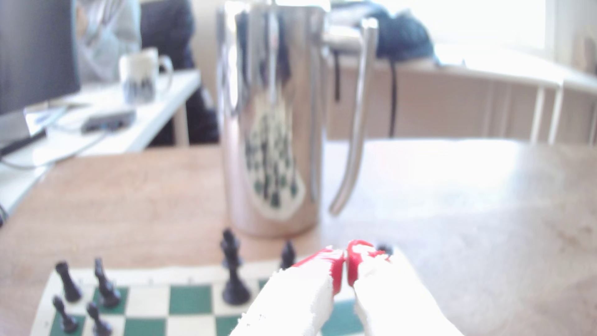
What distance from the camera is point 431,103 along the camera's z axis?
193.2 cm

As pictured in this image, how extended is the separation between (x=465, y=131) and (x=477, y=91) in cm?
24.3

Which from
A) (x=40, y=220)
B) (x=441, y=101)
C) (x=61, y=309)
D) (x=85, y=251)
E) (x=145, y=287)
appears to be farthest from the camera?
(x=441, y=101)

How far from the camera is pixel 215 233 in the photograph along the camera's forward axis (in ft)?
1.04

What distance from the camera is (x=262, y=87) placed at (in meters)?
0.25

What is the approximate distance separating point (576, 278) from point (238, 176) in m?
0.31

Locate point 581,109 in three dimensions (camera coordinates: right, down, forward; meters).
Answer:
(1.889, -0.465, 1.998)

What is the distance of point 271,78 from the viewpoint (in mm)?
247

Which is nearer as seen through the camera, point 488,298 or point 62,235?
point 488,298

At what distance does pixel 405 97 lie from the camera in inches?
75.23

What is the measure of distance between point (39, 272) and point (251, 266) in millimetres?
198

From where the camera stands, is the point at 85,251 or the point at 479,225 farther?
the point at 479,225

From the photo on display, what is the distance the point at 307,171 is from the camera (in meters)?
0.29

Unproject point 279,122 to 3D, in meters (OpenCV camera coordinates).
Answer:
(-0.023, -0.037, 0.263)

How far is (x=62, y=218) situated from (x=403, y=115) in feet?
5.99

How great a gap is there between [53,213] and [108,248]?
0.11 metres

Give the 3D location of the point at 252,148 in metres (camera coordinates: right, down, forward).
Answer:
(-0.044, -0.020, 0.272)

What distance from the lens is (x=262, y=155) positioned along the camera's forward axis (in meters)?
0.27

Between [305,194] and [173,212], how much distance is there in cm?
13.6

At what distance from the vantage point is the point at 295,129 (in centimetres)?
26.9

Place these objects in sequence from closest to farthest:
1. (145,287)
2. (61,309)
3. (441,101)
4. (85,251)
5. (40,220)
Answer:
(61,309) < (145,287) < (85,251) < (40,220) < (441,101)

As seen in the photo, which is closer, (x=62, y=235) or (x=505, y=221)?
(x=62, y=235)

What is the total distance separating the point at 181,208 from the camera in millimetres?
351
